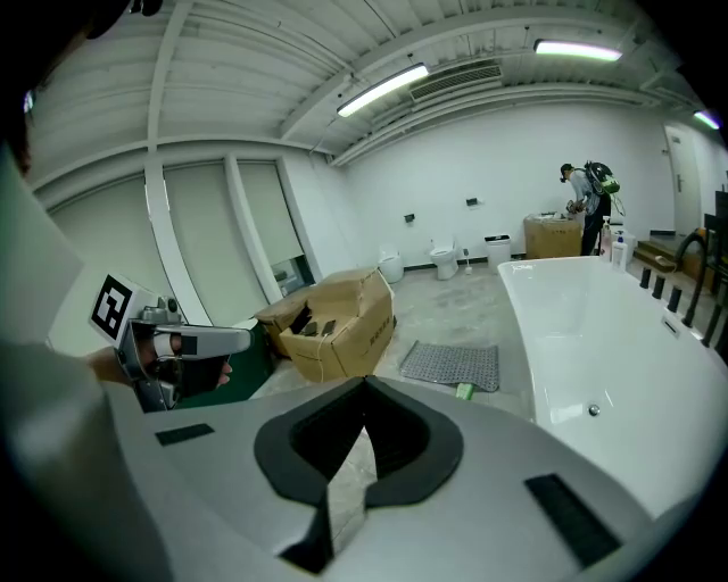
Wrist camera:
How far does point <305, 209> lie from the point of view of this shot (meters)? Leave out the unit.
=> 2.48
Camera distance of point <205, 262> (meters)? Leave out the unit.
=> 1.48
How far does point <317, 225> lie from the point of view of this shot (meters)? Leave out the unit.
=> 2.67
which is nearer, point <306, 280> or point <428, 307>
=> point <428, 307>
